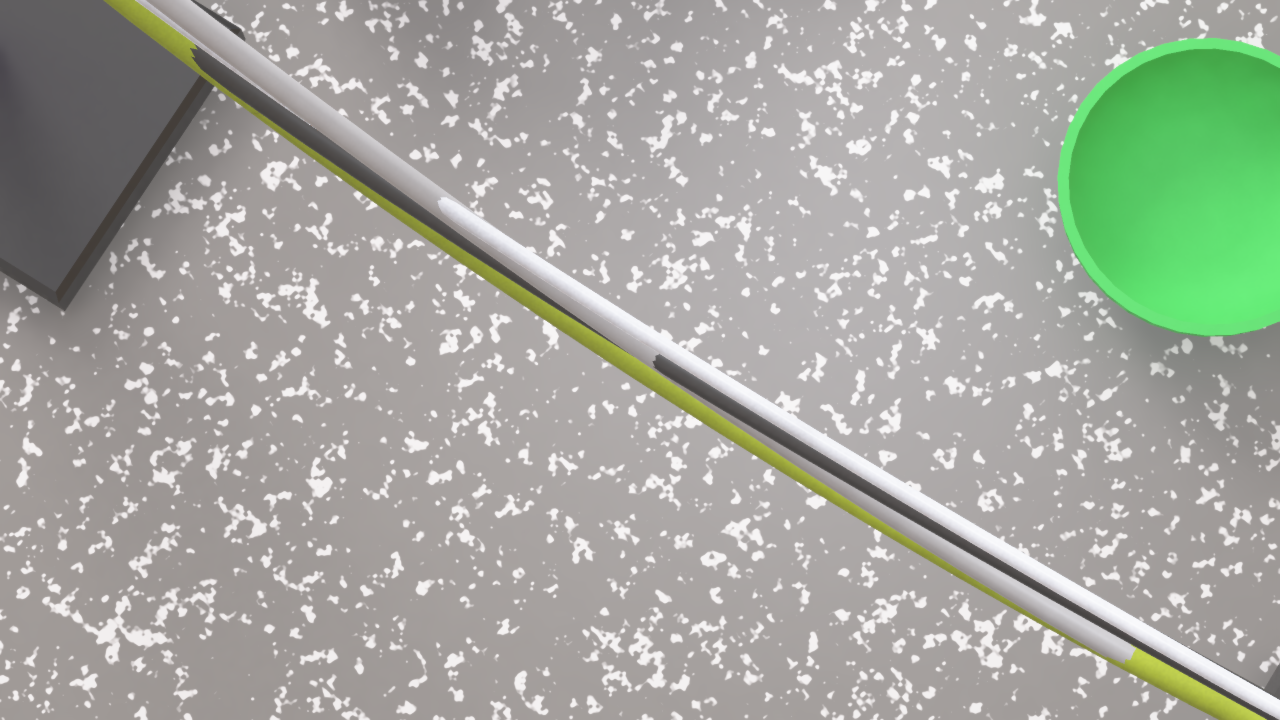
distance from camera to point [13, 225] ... 1029 mm.
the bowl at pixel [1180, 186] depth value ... 1040 mm.
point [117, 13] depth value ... 1040 mm.
